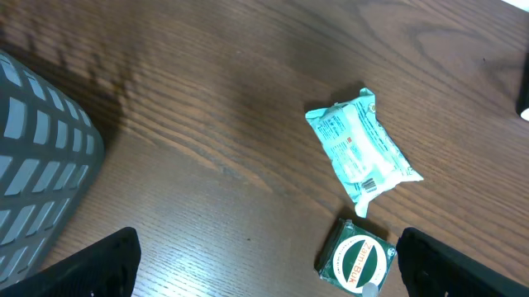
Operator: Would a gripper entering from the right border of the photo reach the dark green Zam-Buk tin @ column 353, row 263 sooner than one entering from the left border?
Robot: yes
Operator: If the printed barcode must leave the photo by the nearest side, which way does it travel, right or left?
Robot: right
